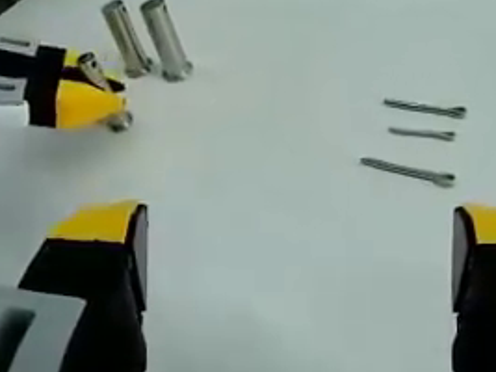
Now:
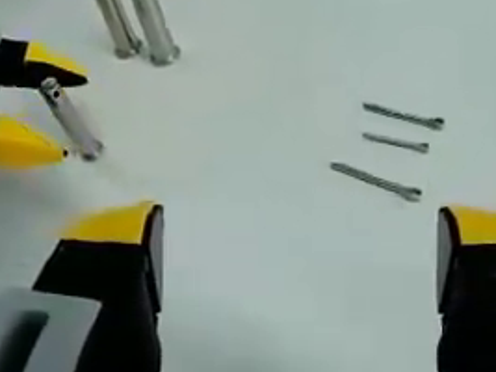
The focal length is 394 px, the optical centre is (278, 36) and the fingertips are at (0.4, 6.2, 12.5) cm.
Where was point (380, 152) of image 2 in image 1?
[407, 144]
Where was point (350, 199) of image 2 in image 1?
[378, 193]
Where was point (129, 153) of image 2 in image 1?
[146, 165]
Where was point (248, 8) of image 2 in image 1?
[257, 20]
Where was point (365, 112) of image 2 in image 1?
[386, 108]
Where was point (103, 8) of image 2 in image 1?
[112, 27]
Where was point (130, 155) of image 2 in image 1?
[148, 166]
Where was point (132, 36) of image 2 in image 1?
[143, 54]
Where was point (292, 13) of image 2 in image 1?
[302, 22]
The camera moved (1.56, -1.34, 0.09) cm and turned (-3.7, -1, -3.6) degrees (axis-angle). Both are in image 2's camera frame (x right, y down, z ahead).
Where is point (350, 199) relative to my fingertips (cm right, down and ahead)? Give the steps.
Match in image 1: (378, 193)
Lens distortion: too large to triangulate
Estimated depth ≈ 18.9 cm
Right of the camera ≈ 3.7 cm
Down from the camera ≈ 8.5 cm
Offset = (right, down, depth) − fingertips = (3.7, 8.5, 18.9) − (0.4, 6.2, 12.5) = (3.3, 2.3, 6.4) cm
Would the fingertips close on that exact spot? no
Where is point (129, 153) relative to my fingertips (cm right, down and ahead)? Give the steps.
Match in image 1: (146, 165)
Lens distortion: too large to triangulate
Estimated depth ≈ 23.3 cm
Right of the camera ≈ -9.6 cm
Down from the camera ≈ 7.5 cm
Offset = (right, down, depth) − fingertips = (-9.6, 7.5, 23.3) − (0.4, 6.2, 12.5) = (-10.0, 1.3, 10.8) cm
Would the fingertips close on that exact spot? no
